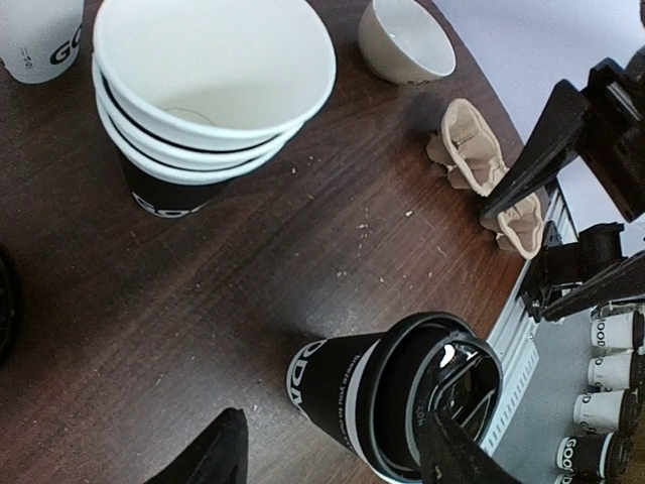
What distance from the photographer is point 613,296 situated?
113 millimetres

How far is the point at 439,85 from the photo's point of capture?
40.7 cm

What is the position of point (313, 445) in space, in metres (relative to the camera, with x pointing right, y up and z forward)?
(-0.014, -0.150, 0.235)

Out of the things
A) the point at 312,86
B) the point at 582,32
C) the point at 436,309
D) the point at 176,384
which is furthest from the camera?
the point at 582,32

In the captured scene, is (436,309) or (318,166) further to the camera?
(436,309)

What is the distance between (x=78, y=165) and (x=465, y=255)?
0.376 meters

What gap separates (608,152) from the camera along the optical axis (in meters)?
0.132

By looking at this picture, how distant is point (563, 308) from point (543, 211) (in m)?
0.482

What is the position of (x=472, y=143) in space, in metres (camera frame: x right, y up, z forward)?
(0.172, 0.133, 0.377)

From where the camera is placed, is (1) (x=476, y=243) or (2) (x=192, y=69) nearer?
(2) (x=192, y=69)

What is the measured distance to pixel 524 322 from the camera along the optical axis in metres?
0.422

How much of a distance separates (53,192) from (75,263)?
0.050 meters

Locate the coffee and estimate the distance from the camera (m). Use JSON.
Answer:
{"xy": [368, 391], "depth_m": 0.136}

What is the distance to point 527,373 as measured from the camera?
1.335 feet

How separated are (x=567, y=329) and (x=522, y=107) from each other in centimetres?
42.2

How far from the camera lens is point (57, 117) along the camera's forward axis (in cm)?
17.1

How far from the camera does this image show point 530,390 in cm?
40.8

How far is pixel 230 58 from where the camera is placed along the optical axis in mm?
129
